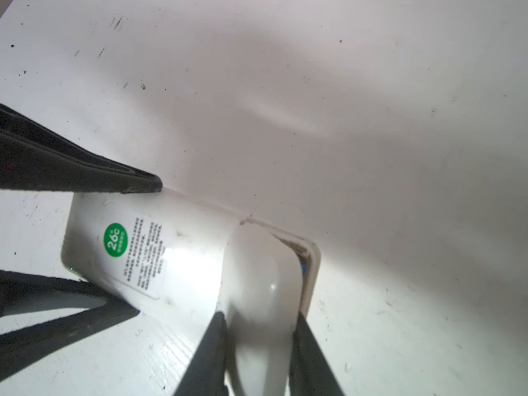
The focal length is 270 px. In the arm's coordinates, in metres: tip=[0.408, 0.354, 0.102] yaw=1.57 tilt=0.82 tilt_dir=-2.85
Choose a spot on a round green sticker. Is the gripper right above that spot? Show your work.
Round green sticker: pixel (115, 241)
Spot straight below the gripper: (255, 324)
Gap right in the picture ≈ -0.069 m
Gap up in the picture ≈ 0.029 m
Picture right, in the arm's axes = (cos(yaw), sin(yaw)) = (cos(1.57), sin(1.57)) = (0.001, 1.000)
Picture up, in the arm's axes = (-sin(yaw), cos(yaw)) = (-1.000, 0.001)
Move = gap right · picture right + gap up · picture up = -0.069 · (0.001, 1.000) + 0.029 · (-1.000, 0.001) = (-0.029, -0.069) m
Target = tip + move = (0.408, 0.354) + (-0.029, -0.069) = (0.379, 0.285) m
Distance to move = √((-0.029)² + (-0.069)²) = 0.075 m
Lined up (within 0.02 m)? 0.075 ≥ 0.02, so no
